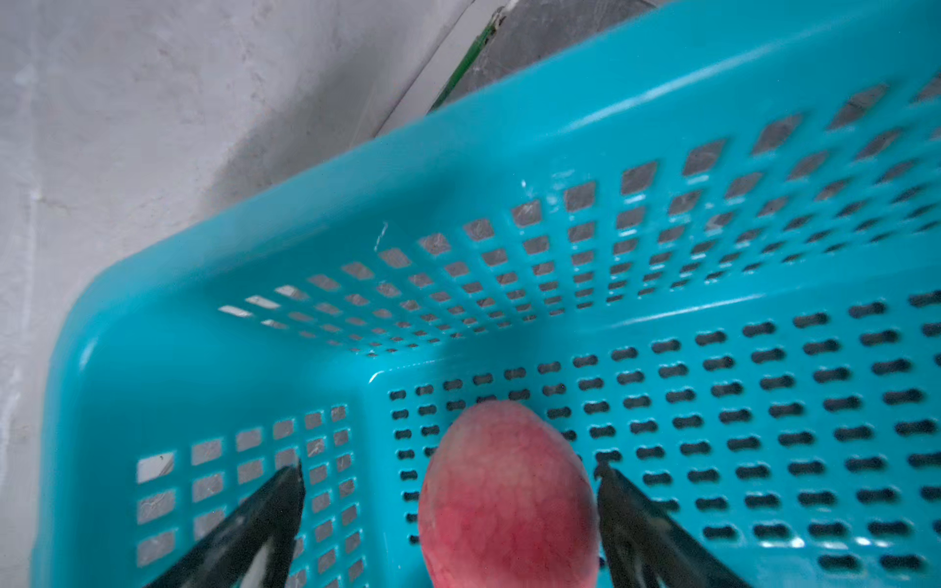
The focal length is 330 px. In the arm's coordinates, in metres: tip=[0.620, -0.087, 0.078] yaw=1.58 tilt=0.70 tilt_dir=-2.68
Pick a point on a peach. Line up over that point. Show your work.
Peach: at (507, 515)
Spot straight below the gripper: (460, 477)
Gap right in the picture ≈ 0.015 m
Gap up in the picture ≈ -0.007 m
Picture right, in the arm's axes = (cos(yaw), sin(yaw)) = (cos(1.58), sin(1.58)) = (-0.009, 1.000)
Picture up, in the arm's axes = (-sin(yaw), cos(yaw)) = (-1.000, -0.009)
Move = gap right × picture right + gap up × picture up = 0.015 × (-0.009, 1.000) + (-0.007) × (-1.000, -0.009) = (0.007, 0.015) m
Target = tip + move = (0.620, -0.087) + (0.007, 0.015) = (0.627, -0.072) m
Distance to move = √(0.007² + 0.015²) = 0.017 m
Already lined up (within 0.02 m)? 0.017 < 0.02, so yes
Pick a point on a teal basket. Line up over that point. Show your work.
Teal basket: at (642, 246)
Spot straight below the gripper: (460, 477)
Gap right in the picture ≈ 0.053 m
Gap up in the picture ≈ 0.062 m
Picture right, in the arm's axes = (cos(yaw), sin(yaw)) = (cos(1.58), sin(1.58)) = (-0.009, 1.000)
Picture up, in the arm's axes = (-sin(yaw), cos(yaw)) = (-1.000, -0.009)
Move = gap right × picture right + gap up × picture up = 0.053 × (-0.009, 1.000) + 0.062 × (-1.000, -0.009) = (-0.062, 0.052) m
Target = tip + move = (0.620, -0.087) + (-0.062, 0.052) = (0.558, -0.035) m
Distance to move = √((-0.062)² + 0.052²) = 0.081 m
Already lined up (within 0.02 m)? 0.081 ≥ 0.02, so no
